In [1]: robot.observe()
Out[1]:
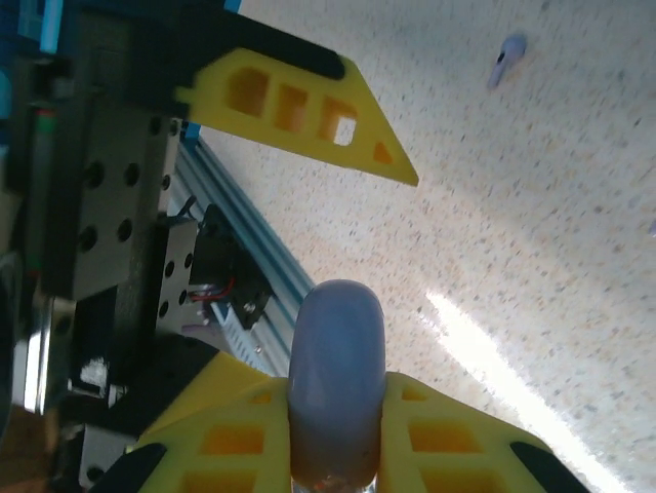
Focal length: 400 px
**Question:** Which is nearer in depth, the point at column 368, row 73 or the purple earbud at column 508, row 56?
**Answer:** The purple earbud at column 508, row 56.

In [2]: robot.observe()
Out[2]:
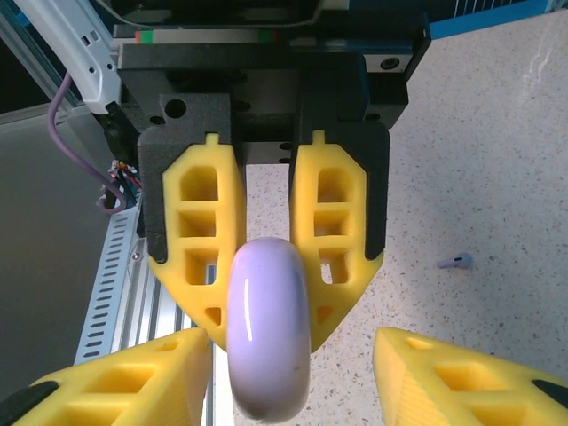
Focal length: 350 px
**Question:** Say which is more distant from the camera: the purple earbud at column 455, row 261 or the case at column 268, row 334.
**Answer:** The purple earbud.

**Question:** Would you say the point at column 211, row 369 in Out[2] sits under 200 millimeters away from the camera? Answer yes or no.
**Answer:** No.

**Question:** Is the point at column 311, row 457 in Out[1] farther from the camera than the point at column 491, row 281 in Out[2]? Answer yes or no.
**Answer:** No.

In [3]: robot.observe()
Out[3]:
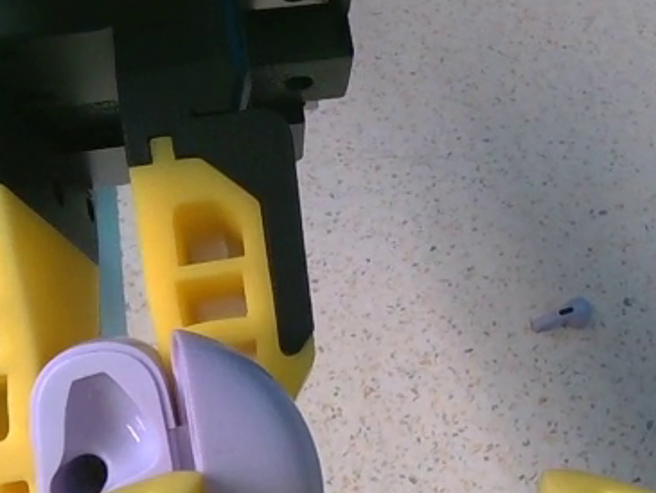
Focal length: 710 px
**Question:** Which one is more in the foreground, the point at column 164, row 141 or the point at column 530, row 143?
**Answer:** The point at column 164, row 141.

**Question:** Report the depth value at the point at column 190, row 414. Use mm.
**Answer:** 93 millimeters.

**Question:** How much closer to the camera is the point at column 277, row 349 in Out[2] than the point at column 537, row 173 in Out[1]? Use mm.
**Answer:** 168 millimeters.

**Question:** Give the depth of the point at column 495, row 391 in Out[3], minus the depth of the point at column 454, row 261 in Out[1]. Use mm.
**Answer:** 74 millimeters.

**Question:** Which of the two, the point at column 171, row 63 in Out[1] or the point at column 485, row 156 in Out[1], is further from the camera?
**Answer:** The point at column 485, row 156 in Out[1].

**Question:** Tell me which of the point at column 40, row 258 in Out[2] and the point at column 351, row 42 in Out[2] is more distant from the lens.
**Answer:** The point at column 40, row 258 in Out[2].

